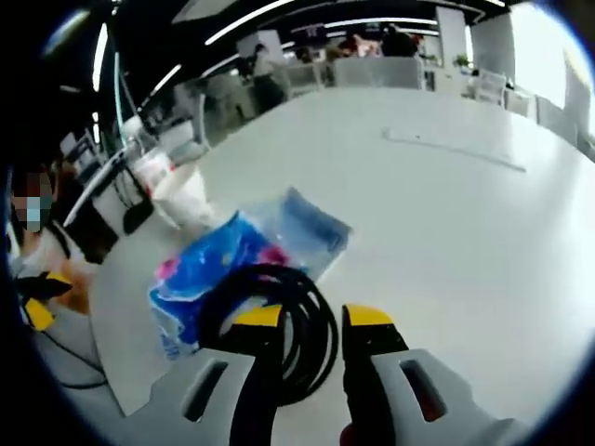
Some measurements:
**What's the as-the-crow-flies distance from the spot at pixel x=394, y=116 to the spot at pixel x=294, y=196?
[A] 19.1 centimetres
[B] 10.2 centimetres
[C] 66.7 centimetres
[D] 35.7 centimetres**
D

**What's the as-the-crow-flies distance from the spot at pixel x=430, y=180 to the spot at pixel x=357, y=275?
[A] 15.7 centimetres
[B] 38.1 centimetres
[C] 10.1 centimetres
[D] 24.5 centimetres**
A

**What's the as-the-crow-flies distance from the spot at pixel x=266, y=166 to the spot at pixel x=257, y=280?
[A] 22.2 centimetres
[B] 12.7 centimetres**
A

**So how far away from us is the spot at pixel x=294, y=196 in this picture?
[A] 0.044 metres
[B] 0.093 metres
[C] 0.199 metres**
C

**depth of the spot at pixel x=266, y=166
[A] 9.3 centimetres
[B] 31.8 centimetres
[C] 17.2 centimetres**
B

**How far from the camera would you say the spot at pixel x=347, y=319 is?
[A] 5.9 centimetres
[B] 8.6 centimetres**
B

